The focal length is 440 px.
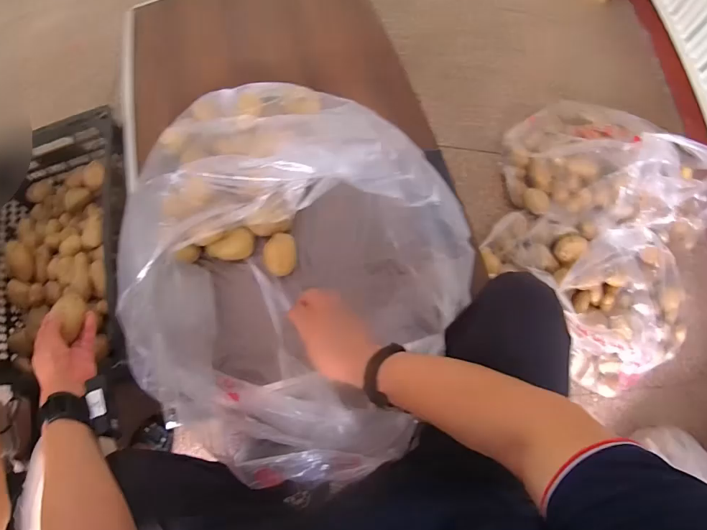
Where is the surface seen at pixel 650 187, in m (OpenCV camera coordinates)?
(0.661, -0.172, 0.811)

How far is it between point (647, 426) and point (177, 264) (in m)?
1.16

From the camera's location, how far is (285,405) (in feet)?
1.85

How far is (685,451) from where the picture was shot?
77.5cm

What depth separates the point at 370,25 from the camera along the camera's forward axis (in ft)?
2.64

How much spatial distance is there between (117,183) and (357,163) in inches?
21.67

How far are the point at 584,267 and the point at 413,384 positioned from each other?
62.2 cm

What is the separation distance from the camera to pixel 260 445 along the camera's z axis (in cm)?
62.5

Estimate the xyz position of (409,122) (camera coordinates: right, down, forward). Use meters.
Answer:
(0.103, -0.261, 0.780)

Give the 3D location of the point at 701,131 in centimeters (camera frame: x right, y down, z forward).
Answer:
(120.1, -46.4, 112.3)

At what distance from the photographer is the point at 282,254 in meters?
0.66

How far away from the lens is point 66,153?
787 mm

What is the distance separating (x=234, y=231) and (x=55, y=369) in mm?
328

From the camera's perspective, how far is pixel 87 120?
742 millimetres

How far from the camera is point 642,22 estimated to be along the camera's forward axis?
1.37 meters

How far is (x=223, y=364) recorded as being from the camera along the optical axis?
603 millimetres
